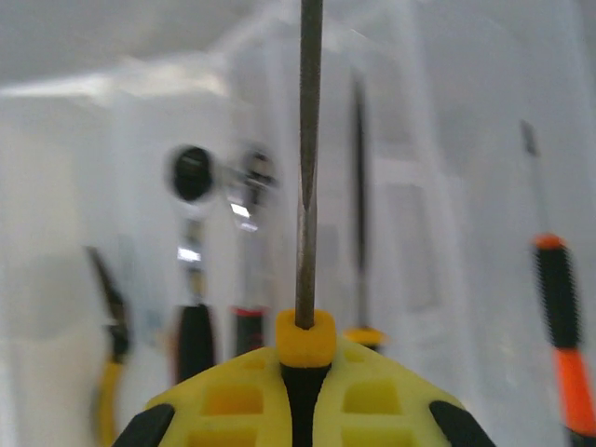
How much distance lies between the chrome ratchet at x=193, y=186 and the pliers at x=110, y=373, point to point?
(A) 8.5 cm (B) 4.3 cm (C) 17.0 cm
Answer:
C
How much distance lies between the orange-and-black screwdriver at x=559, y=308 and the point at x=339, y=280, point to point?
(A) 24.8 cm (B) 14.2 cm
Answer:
B
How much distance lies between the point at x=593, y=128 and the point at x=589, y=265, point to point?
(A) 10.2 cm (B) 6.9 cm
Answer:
A
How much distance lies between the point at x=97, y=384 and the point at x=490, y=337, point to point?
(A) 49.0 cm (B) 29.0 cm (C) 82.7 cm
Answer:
B
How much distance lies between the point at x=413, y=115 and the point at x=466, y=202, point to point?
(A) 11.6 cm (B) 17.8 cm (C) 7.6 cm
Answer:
C
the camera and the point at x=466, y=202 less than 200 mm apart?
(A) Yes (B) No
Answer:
B
